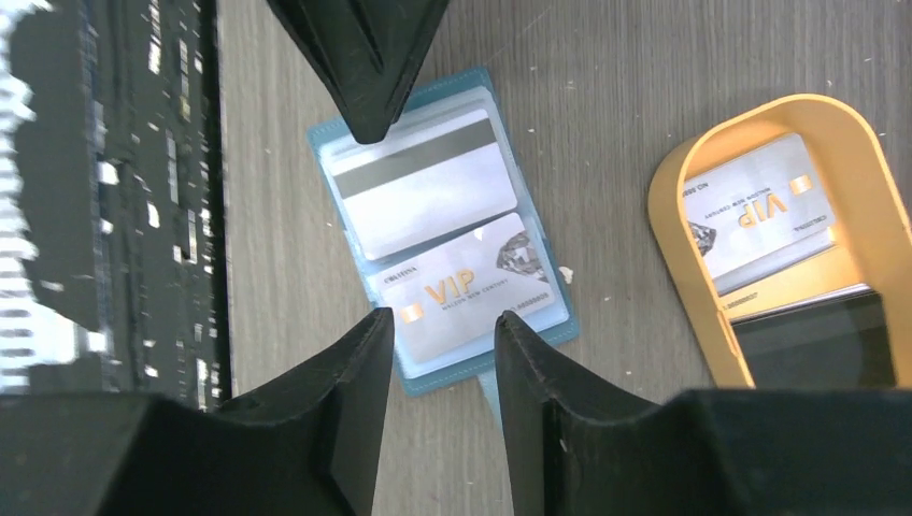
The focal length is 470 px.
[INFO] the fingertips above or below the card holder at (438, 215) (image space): below
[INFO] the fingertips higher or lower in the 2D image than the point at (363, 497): higher
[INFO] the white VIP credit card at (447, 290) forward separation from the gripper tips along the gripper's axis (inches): 2.7
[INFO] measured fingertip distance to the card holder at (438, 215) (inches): 4.1
